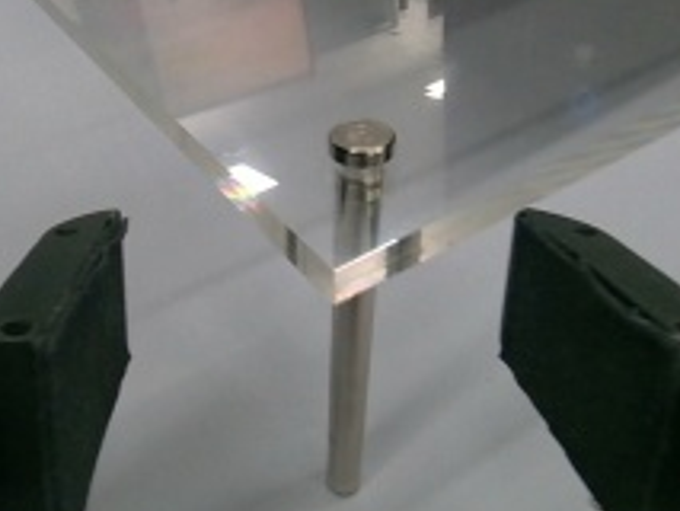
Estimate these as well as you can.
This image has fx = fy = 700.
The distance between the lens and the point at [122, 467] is 12 centimetres.
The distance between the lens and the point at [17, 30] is 19 centimetres.
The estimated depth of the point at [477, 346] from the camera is 15 centimetres.
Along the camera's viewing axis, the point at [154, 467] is 12 centimetres out.
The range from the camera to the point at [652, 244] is 17 centimetres.
